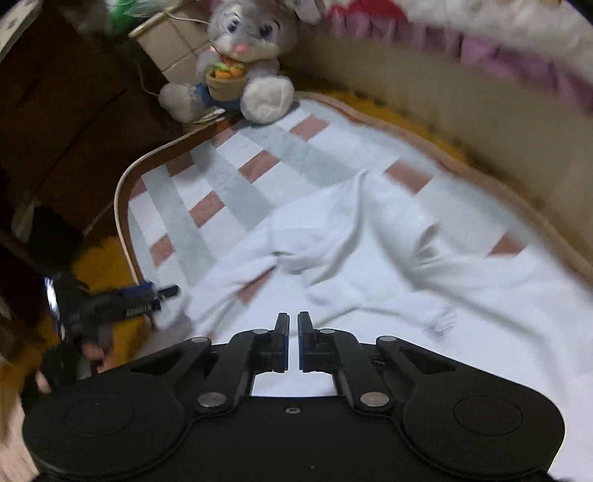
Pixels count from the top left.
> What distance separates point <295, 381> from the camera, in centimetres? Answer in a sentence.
That's 30.5 centimeters.
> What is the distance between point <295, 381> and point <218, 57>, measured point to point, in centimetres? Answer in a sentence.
I'd say 64.7 centimeters.
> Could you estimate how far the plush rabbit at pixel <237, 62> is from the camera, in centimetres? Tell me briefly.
48.6 centimeters, roughly.
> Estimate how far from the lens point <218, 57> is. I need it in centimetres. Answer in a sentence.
I'd say 48.6 centimeters.
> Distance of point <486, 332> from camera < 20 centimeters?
No.
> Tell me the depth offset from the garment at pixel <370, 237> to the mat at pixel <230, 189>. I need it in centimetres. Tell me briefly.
Around 16.2 centimeters deeper.
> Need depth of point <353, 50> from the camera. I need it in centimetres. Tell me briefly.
Roughly 42.1 centimeters.
